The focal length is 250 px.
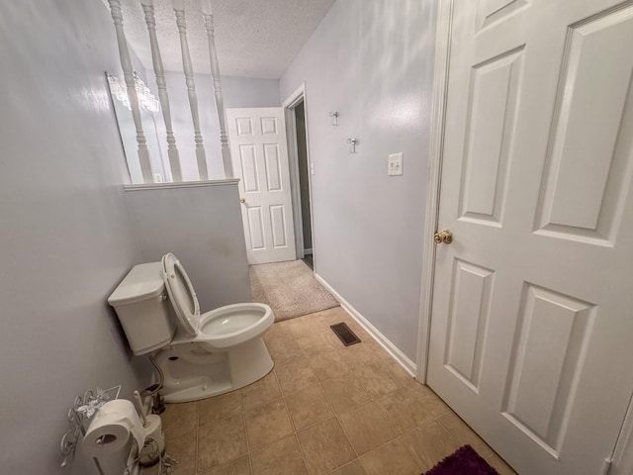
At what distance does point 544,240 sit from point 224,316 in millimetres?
1654

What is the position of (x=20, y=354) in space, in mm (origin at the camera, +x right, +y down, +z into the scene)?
(-714, 282, 610)

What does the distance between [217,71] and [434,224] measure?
5.19 ft

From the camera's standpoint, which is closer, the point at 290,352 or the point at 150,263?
the point at 150,263

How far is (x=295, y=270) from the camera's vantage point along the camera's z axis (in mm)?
3229

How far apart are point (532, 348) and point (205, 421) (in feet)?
4.93

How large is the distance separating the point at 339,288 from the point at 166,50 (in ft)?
9.20

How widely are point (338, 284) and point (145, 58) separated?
2.99 metres

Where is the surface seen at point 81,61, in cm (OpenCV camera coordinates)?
(-108, -80, 116)

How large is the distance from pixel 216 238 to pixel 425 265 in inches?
51.9

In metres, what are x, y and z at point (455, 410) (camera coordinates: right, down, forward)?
(0.69, 0.86, 1.26)

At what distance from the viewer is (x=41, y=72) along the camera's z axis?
2.80 ft

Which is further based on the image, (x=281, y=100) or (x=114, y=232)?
(x=281, y=100)

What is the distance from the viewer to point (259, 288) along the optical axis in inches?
109

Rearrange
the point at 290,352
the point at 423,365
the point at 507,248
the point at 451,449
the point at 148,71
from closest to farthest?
the point at 507,248 < the point at 451,449 < the point at 423,365 < the point at 290,352 < the point at 148,71

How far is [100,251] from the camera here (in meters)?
1.07

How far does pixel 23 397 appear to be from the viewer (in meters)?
0.60

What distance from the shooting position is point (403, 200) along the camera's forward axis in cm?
140

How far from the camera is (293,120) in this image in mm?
3236

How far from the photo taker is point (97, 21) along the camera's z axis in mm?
1433

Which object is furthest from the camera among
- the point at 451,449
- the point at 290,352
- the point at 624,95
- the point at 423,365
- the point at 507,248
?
the point at 290,352

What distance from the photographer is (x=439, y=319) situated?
127 cm

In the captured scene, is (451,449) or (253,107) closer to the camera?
(451,449)
